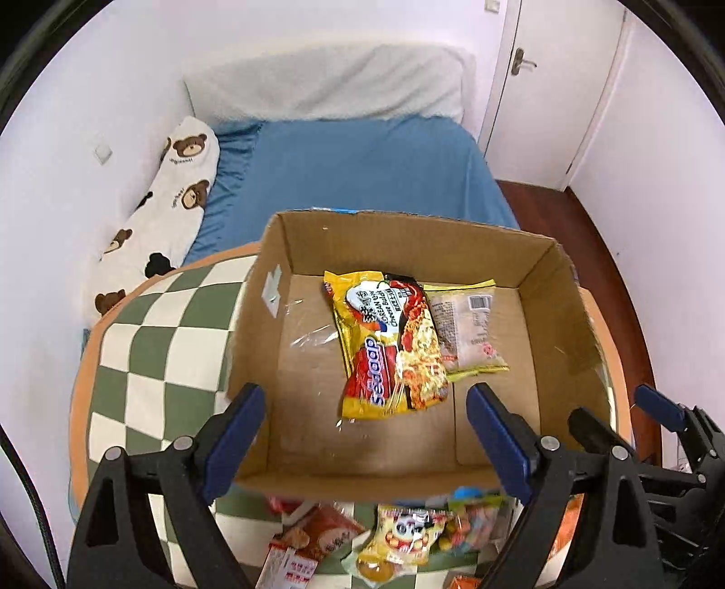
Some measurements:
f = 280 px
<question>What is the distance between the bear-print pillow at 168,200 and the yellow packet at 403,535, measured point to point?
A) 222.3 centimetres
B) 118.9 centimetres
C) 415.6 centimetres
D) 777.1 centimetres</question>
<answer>B) 118.9 centimetres</answer>
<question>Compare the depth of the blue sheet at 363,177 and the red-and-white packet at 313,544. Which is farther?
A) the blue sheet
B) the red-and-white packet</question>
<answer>A) the blue sheet</answer>
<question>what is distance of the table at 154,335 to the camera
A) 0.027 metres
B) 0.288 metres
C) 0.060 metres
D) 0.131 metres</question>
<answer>B) 0.288 metres</answer>
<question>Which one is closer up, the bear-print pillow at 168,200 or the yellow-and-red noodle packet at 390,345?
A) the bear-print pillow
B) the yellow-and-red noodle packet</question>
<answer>B) the yellow-and-red noodle packet</answer>
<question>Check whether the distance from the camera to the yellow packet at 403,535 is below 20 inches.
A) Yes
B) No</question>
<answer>A) Yes</answer>
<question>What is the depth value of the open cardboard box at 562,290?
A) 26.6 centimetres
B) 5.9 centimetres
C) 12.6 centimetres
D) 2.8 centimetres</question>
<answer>A) 26.6 centimetres</answer>
